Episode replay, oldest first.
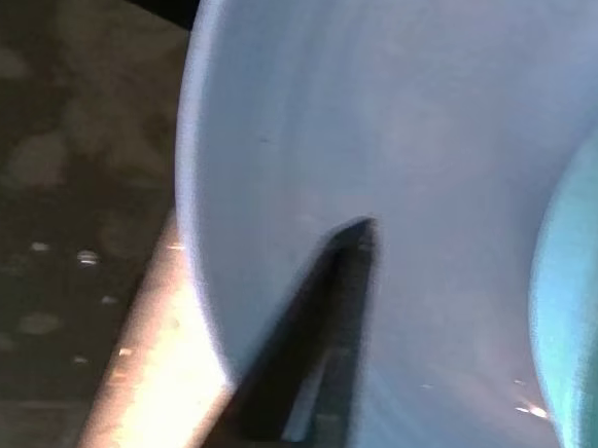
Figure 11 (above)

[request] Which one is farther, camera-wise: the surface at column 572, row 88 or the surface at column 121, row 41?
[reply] The surface at column 121, row 41.
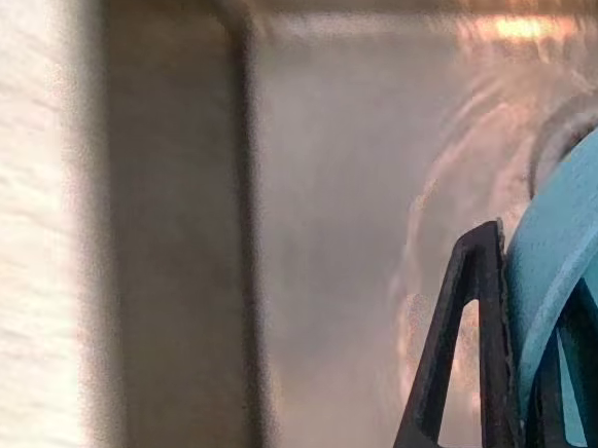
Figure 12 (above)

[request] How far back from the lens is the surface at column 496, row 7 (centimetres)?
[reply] 41 cm.
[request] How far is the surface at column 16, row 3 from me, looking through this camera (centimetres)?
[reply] 22 cm.
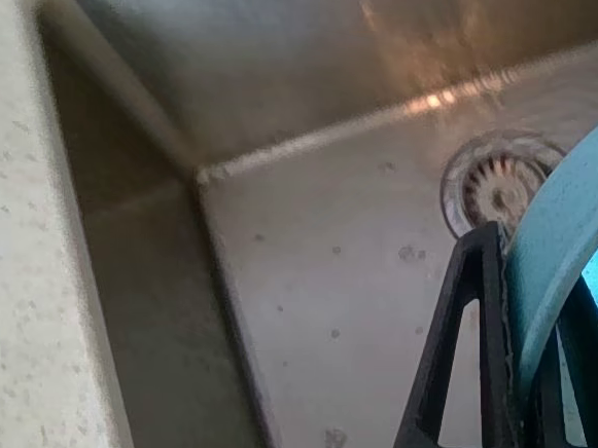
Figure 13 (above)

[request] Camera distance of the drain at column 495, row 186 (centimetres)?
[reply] 53 cm.
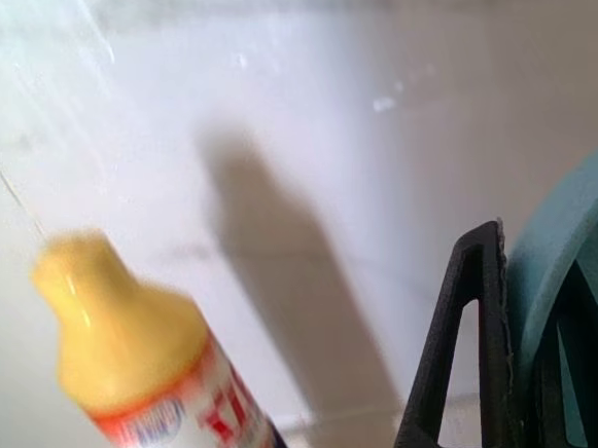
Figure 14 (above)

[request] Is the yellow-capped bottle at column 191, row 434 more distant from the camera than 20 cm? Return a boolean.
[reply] True
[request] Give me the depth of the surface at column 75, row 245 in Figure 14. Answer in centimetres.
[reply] 26 cm.
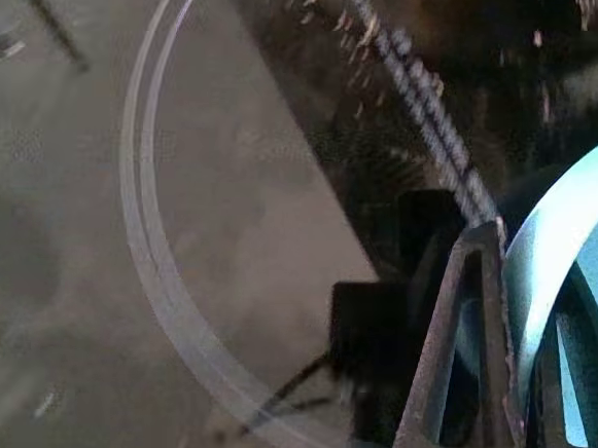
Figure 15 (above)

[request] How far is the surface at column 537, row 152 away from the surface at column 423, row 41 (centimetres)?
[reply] 6 cm.
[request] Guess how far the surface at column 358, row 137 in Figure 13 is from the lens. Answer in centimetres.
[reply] 56 cm.
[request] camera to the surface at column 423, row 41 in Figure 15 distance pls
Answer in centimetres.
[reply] 23 cm.
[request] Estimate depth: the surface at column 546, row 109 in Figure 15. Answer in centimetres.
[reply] 23 cm.
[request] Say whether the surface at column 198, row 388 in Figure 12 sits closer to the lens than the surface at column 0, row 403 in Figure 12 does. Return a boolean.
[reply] False
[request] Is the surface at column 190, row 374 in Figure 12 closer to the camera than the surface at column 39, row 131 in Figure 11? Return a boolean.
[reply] False
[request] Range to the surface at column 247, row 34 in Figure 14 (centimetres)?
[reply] 32 cm.
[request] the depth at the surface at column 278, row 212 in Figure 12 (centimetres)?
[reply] 43 cm.
